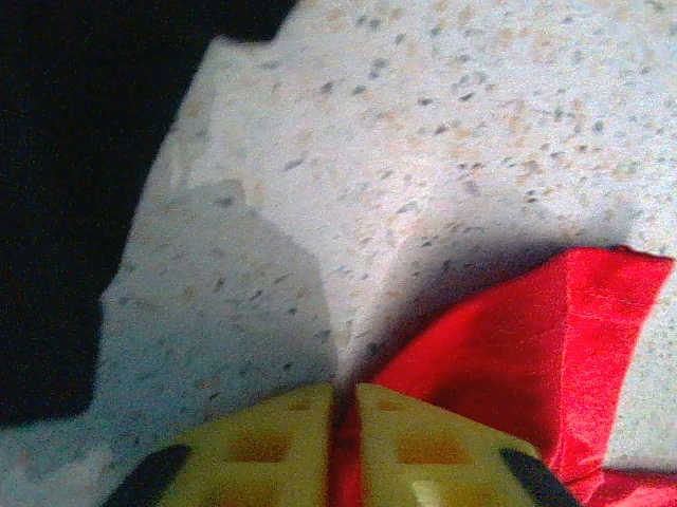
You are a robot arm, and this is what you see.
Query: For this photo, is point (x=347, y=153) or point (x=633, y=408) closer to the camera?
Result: It's point (x=347, y=153).
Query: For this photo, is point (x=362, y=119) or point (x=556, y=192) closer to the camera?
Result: It's point (x=362, y=119).
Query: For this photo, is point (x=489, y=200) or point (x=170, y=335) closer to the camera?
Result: It's point (x=170, y=335).
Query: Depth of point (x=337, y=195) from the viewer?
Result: 7.8 centimetres or so.
